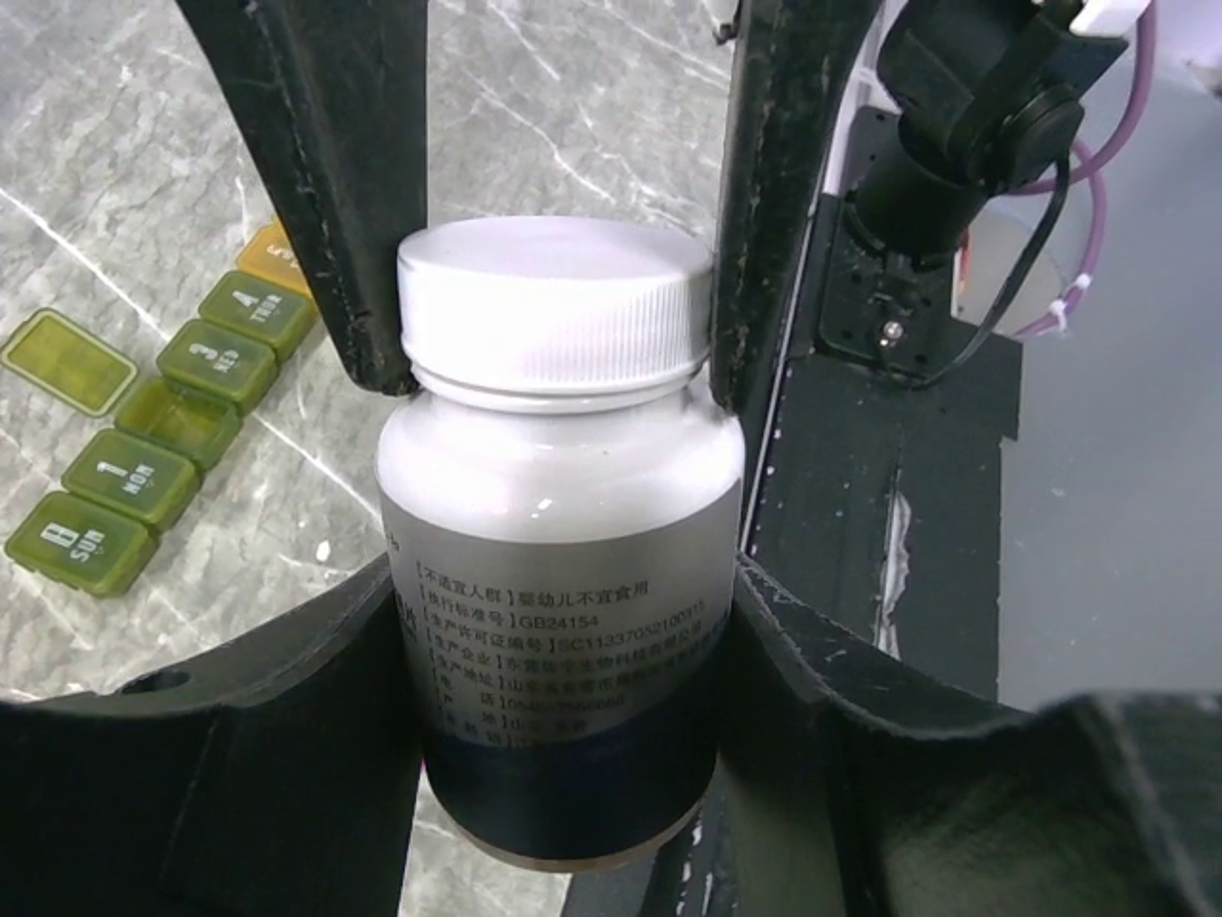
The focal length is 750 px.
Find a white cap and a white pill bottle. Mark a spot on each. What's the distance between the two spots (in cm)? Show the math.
White cap: at (520, 304), depth ~ 7.6 cm
White pill bottle: at (562, 467), depth ~ 8.4 cm
Difference in the image plane ~ 1.7 cm
Depth difference = 8.4 - 7.6 = 0.8 cm
Total distance = sqrt(difference in the image plane**2 + depth difference**2) = sqrt(1.7**2 + 0.8**2) = 1.9 cm
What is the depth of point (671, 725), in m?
0.101
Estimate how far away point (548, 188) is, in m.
0.412
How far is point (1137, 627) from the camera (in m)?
0.338
